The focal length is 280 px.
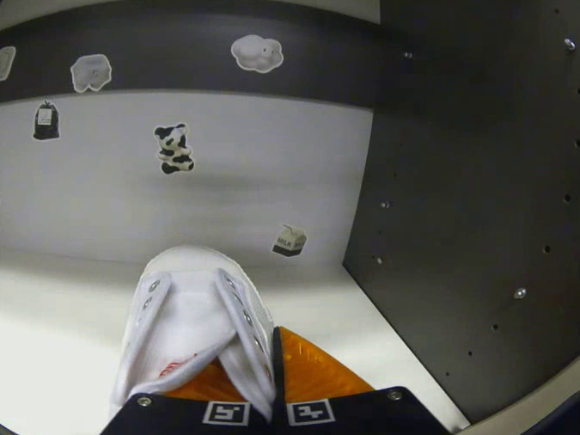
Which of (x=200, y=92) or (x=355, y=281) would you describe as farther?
(x=355, y=281)

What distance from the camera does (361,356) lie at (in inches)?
8.27

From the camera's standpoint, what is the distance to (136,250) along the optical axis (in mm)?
278

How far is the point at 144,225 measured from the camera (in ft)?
0.879

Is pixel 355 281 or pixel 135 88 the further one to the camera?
pixel 355 281

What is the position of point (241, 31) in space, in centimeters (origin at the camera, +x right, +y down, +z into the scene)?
(-4.2, -20.3, 20.5)

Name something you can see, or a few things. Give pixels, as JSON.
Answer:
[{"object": "white shoe", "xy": [188, 310]}]

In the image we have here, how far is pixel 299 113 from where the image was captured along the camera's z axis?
25.9 centimetres

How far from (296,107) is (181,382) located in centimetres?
26.8

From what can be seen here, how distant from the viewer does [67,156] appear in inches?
8.24

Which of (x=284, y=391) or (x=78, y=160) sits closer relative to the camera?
(x=284, y=391)

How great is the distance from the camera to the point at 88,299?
212mm

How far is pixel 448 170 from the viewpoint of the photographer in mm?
187

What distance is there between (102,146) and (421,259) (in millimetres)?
323

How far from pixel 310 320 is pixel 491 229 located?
0.186m

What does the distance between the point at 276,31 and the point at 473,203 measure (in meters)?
0.248

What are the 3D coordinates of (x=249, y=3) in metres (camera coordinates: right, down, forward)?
(-0.034, -0.240, 0.191)

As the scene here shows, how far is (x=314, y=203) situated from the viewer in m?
0.308
